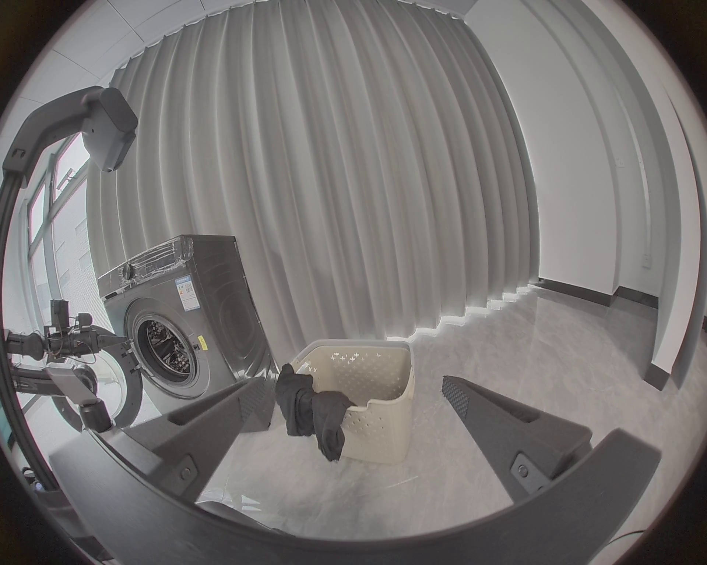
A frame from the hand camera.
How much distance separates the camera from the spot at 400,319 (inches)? Somewhere near 44.9 inches.
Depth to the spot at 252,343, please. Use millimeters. Approximately 786 millimeters.
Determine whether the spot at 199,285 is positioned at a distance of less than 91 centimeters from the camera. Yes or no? Yes
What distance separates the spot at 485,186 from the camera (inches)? I'd say 41.5 inches.
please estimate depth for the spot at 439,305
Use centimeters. About 115.8 centimeters.
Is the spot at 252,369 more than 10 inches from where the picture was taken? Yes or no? Yes
